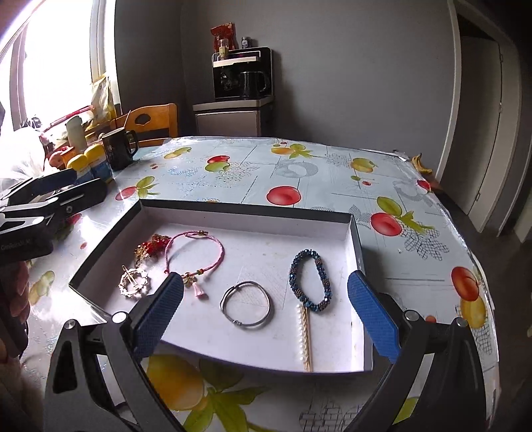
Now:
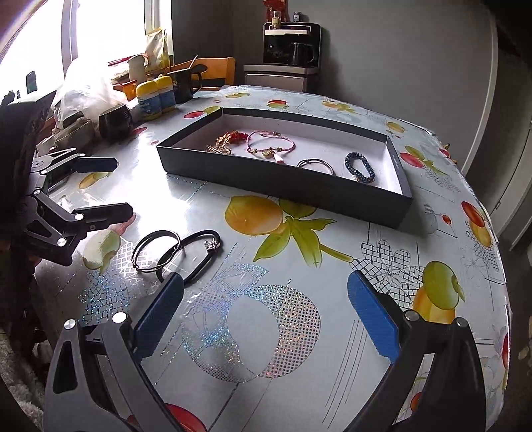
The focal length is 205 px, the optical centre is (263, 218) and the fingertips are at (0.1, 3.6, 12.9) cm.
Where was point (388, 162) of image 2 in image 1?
[352, 254]
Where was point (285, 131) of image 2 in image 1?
[214, 225]
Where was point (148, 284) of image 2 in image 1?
out of view
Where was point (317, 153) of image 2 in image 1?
[253, 260]
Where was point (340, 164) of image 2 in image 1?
[283, 283]
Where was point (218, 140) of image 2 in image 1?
[136, 252]
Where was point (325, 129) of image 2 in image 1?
[264, 218]
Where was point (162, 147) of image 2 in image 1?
[71, 286]
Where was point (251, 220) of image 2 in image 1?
[170, 391]
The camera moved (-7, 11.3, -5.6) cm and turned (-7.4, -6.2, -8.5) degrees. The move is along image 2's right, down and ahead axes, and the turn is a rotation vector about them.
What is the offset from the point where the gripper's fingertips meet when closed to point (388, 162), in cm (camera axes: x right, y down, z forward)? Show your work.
Same point in image 1: (352, 254)
Lens distortion: too large to triangulate
Estimated depth ≈ 24.3 cm
Right of the camera ≈ 17.6 cm
Down from the camera ≈ -7.9 cm
From the fingertips = (right, down, depth) - fingertips = (17.6, -7.9, 24.3) - (0.1, 3.6, 12.9) = (17.5, -11.5, 11.4) cm
Would the fingertips close on that exact spot? no
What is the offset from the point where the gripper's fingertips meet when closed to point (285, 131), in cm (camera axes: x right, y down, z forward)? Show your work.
Same point in image 1: (214, 225)
Lens distortion: too large to triangulate
Estimated depth ≈ 32.2 cm
Right of the camera ≈ 3.7 cm
Down from the camera ≈ -14.6 cm
From the fingertips = (right, down, depth) - fingertips = (3.7, -14.6, 32.2) - (0.1, 3.6, 12.9) = (3.6, -18.2, 19.3) cm
Would the fingertips close on that exact spot? no
